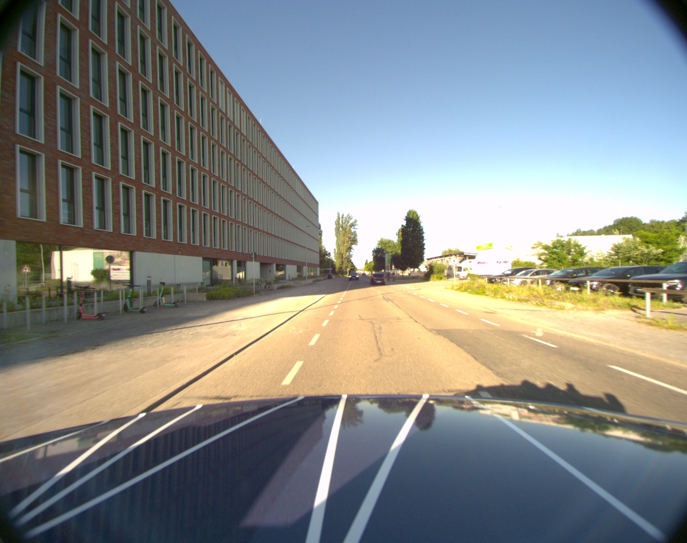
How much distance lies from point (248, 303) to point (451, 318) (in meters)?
11.0

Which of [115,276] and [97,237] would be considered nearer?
[97,237]

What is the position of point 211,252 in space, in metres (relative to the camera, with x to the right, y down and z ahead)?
(-11.94, -1.96, 21.55)

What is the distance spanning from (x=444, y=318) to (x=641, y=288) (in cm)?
748

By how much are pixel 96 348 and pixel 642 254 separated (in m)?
43.3

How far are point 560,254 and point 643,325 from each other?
24.7 meters

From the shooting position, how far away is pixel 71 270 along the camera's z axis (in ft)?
49.8

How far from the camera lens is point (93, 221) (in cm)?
1232

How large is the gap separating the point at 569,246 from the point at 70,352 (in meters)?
37.4

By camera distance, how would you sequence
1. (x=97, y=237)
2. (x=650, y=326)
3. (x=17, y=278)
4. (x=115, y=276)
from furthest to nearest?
1. (x=115, y=276)
2. (x=97, y=237)
3. (x=17, y=278)
4. (x=650, y=326)

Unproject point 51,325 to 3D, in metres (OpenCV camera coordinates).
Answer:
(-10.22, 1.79, 8.41)

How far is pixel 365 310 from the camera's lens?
40.4 ft

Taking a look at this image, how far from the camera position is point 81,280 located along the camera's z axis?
15.0 meters

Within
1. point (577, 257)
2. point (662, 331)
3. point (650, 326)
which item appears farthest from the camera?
point (577, 257)

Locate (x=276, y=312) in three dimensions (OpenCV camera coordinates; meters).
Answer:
(-3.09, 1.73, 10.98)

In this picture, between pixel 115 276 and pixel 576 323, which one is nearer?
pixel 576 323

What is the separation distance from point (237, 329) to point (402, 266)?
57.8 metres

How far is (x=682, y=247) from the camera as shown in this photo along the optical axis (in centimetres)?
2696

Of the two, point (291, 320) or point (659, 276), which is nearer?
point (291, 320)

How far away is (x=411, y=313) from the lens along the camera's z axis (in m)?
10.6

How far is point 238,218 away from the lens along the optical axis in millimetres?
26477

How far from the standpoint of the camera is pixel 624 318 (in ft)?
26.7

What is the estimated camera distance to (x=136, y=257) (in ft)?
48.0
